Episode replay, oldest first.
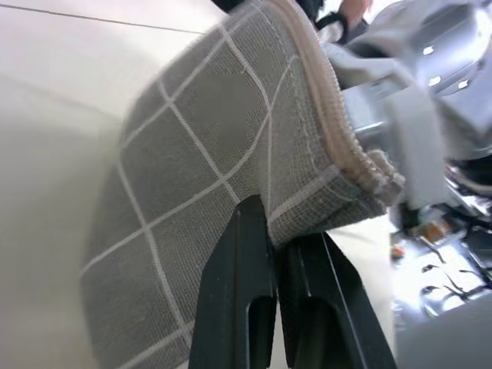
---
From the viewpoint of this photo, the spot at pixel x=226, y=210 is 0.10 m away.
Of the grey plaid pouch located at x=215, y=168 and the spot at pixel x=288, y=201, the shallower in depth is the spot at pixel x=288, y=201.
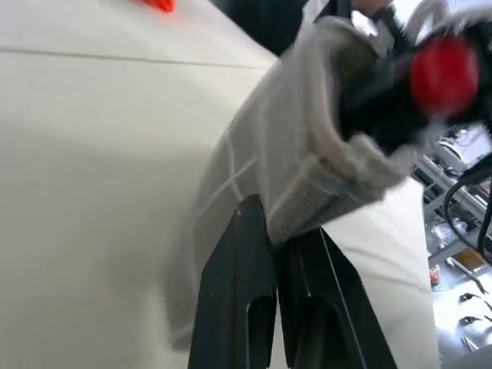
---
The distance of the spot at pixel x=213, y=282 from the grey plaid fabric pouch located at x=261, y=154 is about 0.04 m.
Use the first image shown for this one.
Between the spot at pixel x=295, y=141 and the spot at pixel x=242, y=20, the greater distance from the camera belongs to the spot at pixel x=242, y=20.
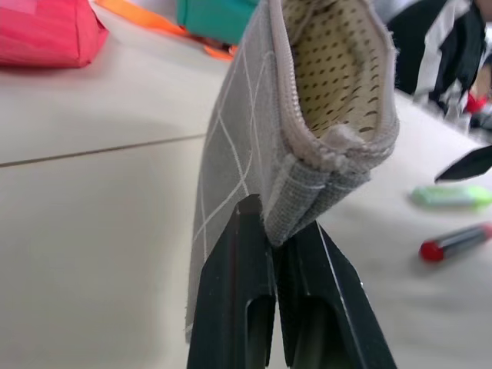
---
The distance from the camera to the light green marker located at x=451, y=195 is 0.37 m.
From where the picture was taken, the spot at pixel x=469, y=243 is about 0.29 m away.
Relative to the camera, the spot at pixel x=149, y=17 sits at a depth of 0.57 m.
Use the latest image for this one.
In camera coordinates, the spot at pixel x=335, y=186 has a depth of 0.06 m.
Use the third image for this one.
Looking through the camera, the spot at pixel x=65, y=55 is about 0.30 m away.
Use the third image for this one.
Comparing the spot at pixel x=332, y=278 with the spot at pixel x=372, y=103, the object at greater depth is the spot at pixel x=372, y=103.
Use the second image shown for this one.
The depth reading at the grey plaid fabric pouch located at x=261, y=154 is 0.09 m.
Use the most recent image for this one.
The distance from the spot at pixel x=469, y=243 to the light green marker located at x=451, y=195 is 0.10 m.
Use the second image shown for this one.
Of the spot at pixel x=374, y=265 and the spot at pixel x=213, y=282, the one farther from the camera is the spot at pixel x=374, y=265.
